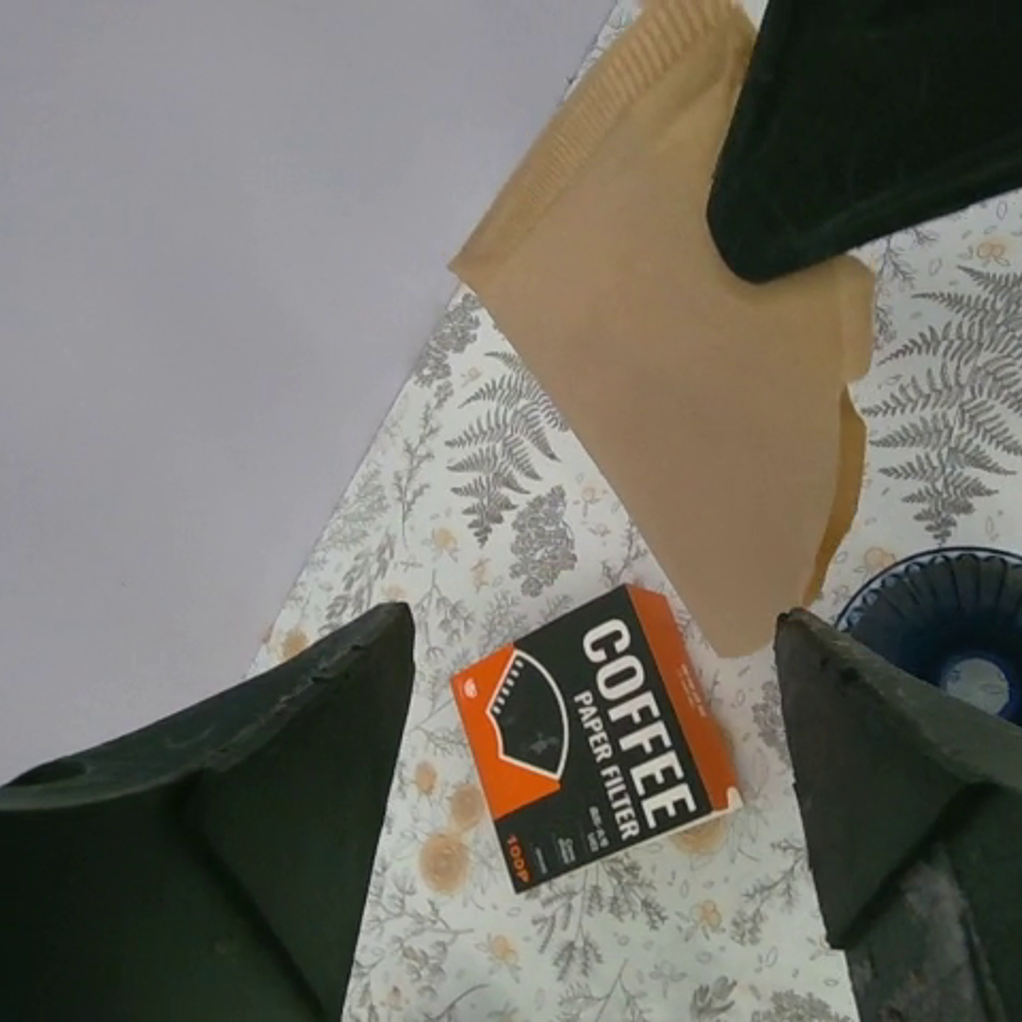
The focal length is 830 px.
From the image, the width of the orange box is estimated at 13 cm.
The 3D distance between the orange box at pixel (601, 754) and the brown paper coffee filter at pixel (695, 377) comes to 34 cm.
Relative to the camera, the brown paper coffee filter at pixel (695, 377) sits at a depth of 14 cm.
